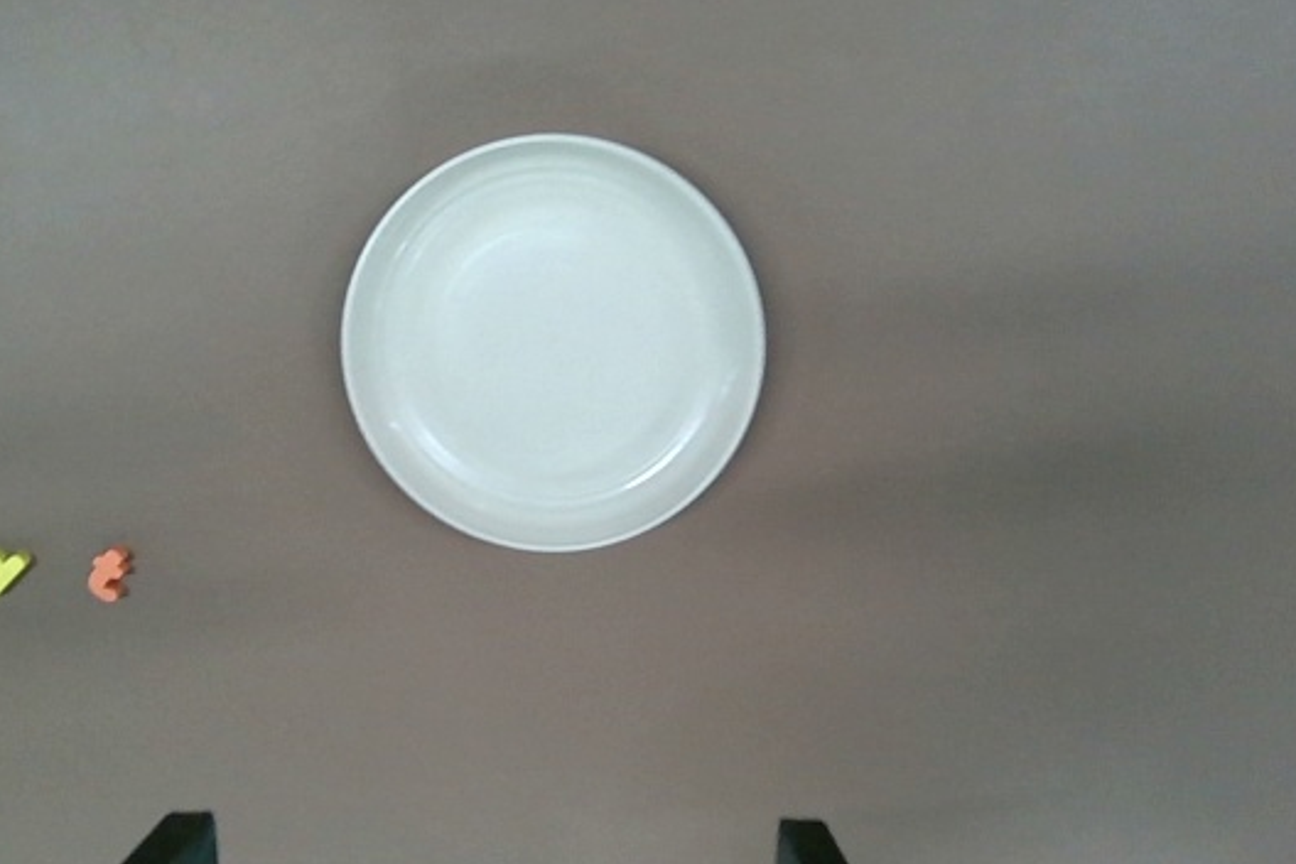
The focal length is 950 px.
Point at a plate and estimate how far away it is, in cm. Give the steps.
Pixel: (553, 317)
Edges: (342, 343), (762, 343)
Size in the image = 762 - 342 = 420 px
Actual size ~ 19.6 cm
Distance = focal length * actual size / size in the image = 950 * 19.6 / 420 = 44.3 cm
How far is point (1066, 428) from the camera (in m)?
0.473
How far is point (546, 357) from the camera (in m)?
0.467
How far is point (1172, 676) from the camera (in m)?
0.517
